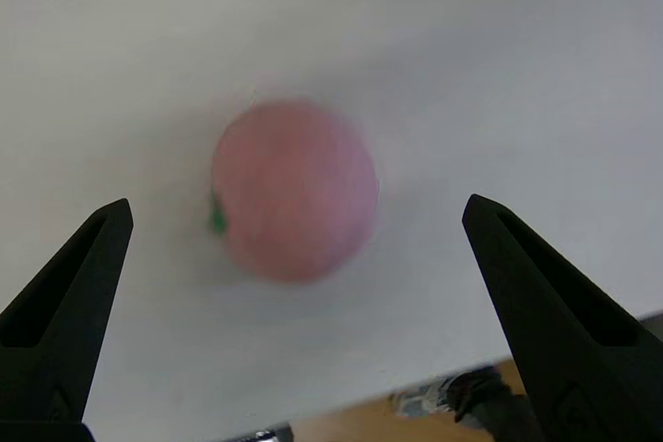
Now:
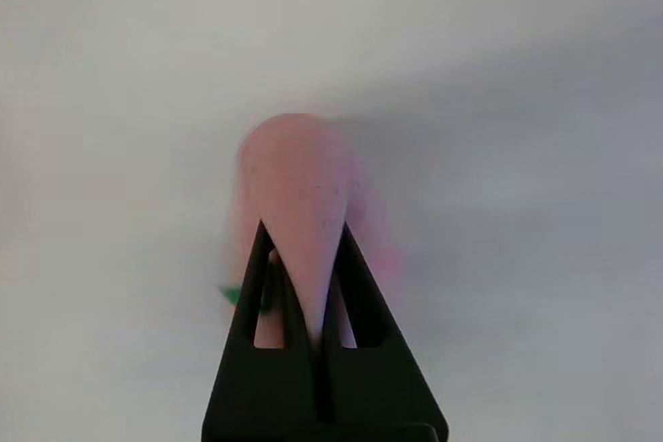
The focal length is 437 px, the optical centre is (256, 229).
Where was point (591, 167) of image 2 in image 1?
[425, 108]
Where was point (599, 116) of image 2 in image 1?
[425, 61]
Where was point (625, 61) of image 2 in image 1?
[437, 10]
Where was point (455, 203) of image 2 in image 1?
hidden
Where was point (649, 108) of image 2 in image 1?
[461, 52]
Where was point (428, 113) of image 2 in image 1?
[279, 66]
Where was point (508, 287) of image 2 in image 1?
[373, 228]
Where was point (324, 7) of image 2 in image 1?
out of view
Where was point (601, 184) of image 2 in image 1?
[434, 123]
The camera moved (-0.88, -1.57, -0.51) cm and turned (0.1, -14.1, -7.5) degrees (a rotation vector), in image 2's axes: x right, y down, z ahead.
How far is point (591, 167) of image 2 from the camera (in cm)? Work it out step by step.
In image 1: (425, 108)
Lens distortion: small
Without the rotation = (425, 108) rotated by (-0.1, 14.1, 7.5) degrees = (582, 125)
Disparity in y = 125 − 167 = -42 px
Pixels from centre = 125 − 229 = -104 px
Depth = (focal length × move down − pixels from centre × move ahead) ÷ disparity = (437 × (-1.57) − (-104) × (-0.51)) ÷ (-42) = (-686.09 − 53.04) ÷ (-42) = -739.13 ÷ (-42) = 17.6 cm
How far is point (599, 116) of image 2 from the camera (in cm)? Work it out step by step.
In image 1: (425, 61)
Lens distortion: small
Without the rotation = (425, 61) rotated by (-0.1, 14.1, 7.5) degrees = (590, 72)
Disparity in y = 72 − 116 = -44 px
Pixels from centre = 72 − 229 = -157 px
Depth = (focal length × move down − pixels from centre × move ahead) ÷ disparity = (437 × (-1.57) − (-157) × (-0.51)) ÷ (-44) = (-686.09 − 80.07) ÷ (-44) = -766.16 ÷ (-44) = 17.4 cm
